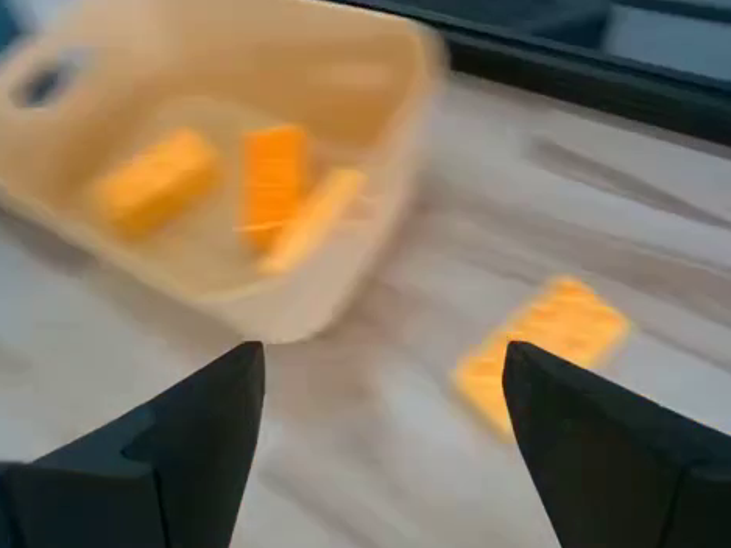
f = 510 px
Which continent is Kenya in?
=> Kenya is in Africa.
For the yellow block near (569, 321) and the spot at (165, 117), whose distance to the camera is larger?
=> The spot at (165, 117)
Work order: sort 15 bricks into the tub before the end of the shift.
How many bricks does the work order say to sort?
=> The work order says to sort 15 bricks.
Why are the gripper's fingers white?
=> They're not white; they're black.
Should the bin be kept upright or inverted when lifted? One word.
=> Upright
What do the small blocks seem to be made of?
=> Plastic, by the look of them
